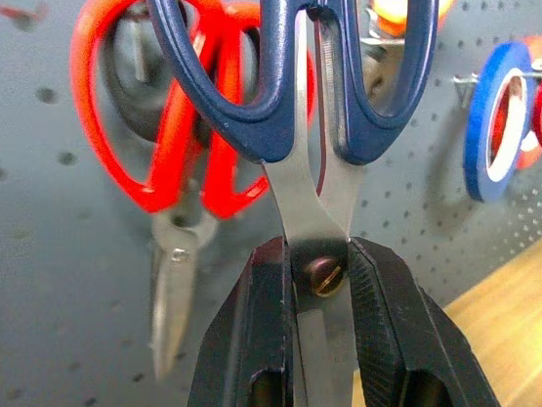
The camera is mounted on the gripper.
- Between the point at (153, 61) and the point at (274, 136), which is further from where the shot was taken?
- the point at (153, 61)
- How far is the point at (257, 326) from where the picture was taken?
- around 66 millimetres
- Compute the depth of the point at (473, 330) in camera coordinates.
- around 344 millimetres
